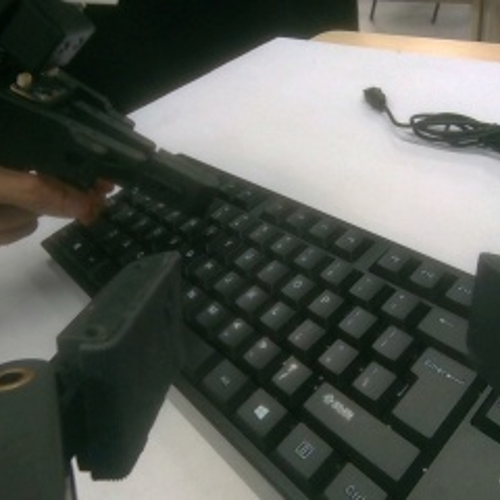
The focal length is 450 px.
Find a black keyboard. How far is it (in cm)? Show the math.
Pixel: (330, 380)
Endpoints: (243, 454), (444, 262)
Size in pixels = √((444 - 243)² + (454 - 262)²) = 278 px
Actual size ≈ 12.5 cm
Distance from the camera = focal length × actual size / size in pixels = 450 × 12.5 / 278 = 20.2 cm
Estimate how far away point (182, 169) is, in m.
0.25
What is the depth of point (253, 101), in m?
0.47
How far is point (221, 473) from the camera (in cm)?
18.6
